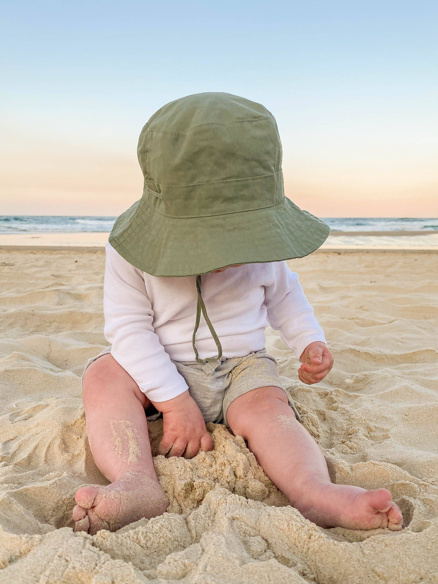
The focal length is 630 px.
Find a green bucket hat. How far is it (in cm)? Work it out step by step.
Pixel: (211, 195)
Edges: (207, 370), (218, 95)
Size in pixels = √((218 − 207)² + (370 − 95)²) = 275 px
Real size ≈ 30.1 cm
Depth = focal length × real size / size in pixels = 630 × 30.1 / 275 = 69.0 cm
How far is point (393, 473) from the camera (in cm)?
70.1
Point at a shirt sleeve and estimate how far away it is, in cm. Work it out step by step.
Pixel: (136, 331)
Edges: (106, 245), (163, 400)
Size in pixels = √((163 − 106)² + (400 − 245)²) = 165 px
Real size ≈ 20.2 cm
Depth = focal length × real size / size in pixels = 630 × 20.2 / 165 = 77.1 cm
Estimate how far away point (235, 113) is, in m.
0.691
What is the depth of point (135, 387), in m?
0.767
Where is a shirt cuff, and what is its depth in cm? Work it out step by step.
Pixel: (166, 391)
Edges: (146, 396), (188, 386)
Size in pixels = √((188 − 146)² + (396 − 386)²) = 43 px
Real size ≈ 5.1 cm
Depth = focal length × real size / size in pixels = 630 × 5.1 / 43 = 74.7 cm
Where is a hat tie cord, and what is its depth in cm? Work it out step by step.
Pixel: (209, 360)
Edges: (196, 276), (211, 372)
Size in pixels = √((211 − 196)² + (372 − 276)²) = 97 px
Real size ≈ 12.3 cm
Depth = focal length × real size / size in pixels = 630 × 12.3 / 97 = 79.9 cm
